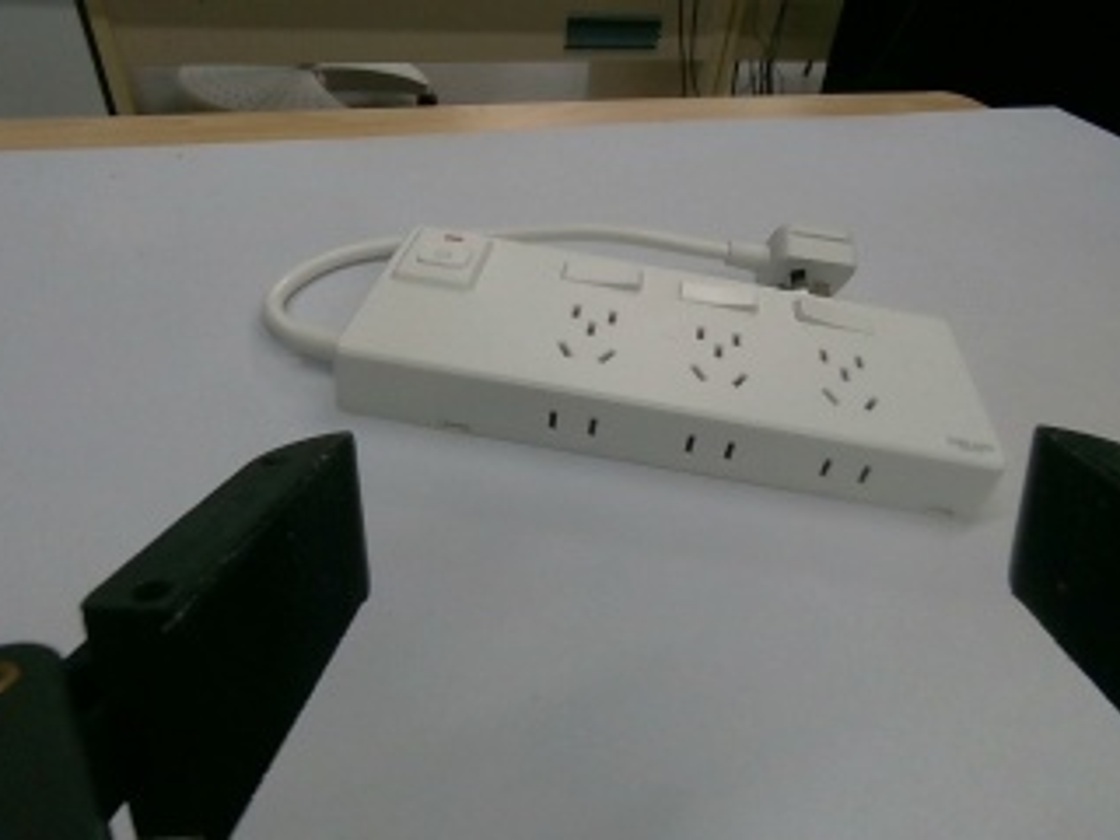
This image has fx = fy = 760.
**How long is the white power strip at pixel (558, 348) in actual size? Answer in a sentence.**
The real-world length of the white power strip at pixel (558, 348) comes to approximately 20.8 cm.

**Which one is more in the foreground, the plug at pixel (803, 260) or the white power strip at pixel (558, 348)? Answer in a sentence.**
Depth-wise, of the plug at pixel (803, 260) and the white power strip at pixel (558, 348), the nearer is the white power strip.

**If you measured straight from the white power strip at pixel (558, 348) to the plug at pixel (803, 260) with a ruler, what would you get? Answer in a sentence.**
Measured point to point, the white power strip at pixel (558, 348) and the plug at pixel (803, 260) are 12.1 cm apart.

